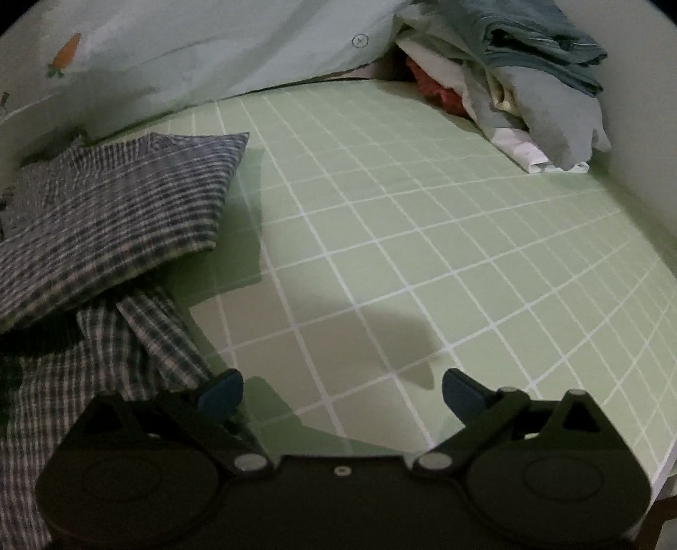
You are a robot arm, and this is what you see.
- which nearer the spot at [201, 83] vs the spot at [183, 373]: the spot at [183, 373]
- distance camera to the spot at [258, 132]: 31.1 centimeters
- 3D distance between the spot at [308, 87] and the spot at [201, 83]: 16.7 centimeters
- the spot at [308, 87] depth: 42.0 centimeters
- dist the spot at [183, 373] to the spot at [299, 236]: 11.7 centimeters
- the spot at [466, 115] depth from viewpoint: 37.8 centimeters
